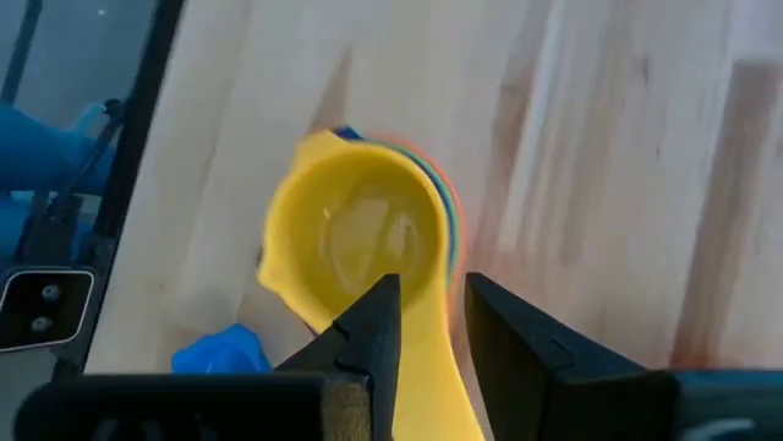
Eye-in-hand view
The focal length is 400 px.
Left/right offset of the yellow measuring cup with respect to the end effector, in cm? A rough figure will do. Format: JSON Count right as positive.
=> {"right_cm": -3}
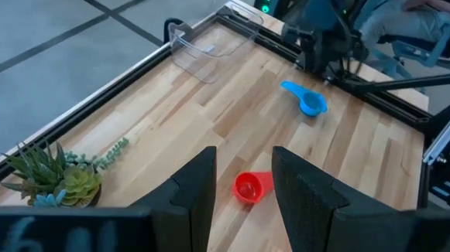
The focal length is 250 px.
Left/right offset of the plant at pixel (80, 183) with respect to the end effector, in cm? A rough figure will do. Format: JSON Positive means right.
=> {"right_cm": -24}
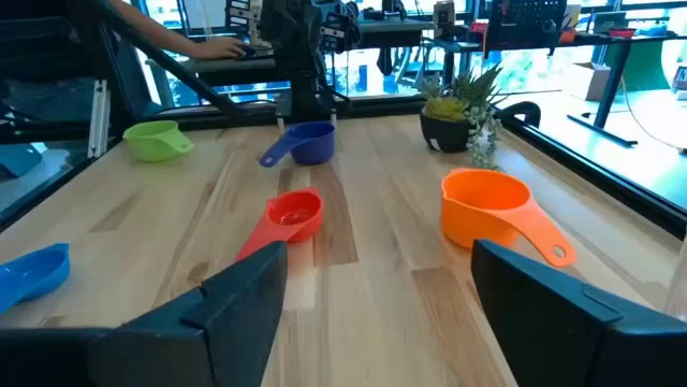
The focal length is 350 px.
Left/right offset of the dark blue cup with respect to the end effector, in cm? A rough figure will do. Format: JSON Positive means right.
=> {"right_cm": -7}
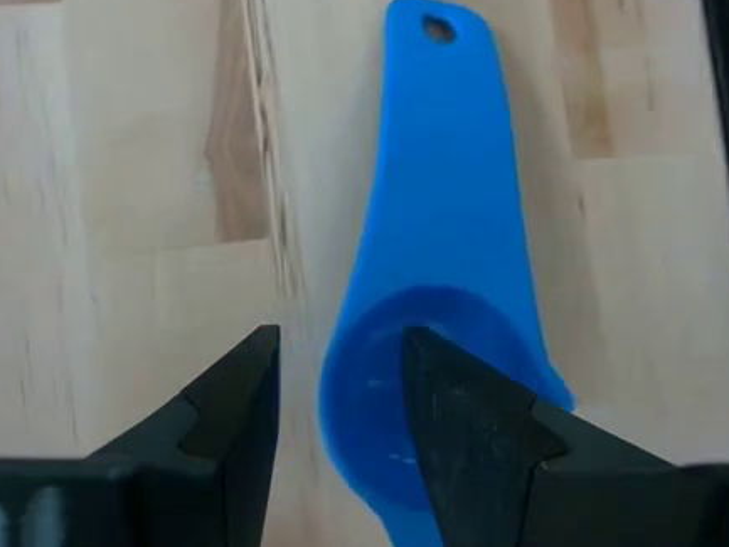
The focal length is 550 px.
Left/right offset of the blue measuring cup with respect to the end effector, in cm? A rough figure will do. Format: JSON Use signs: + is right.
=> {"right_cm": 2}
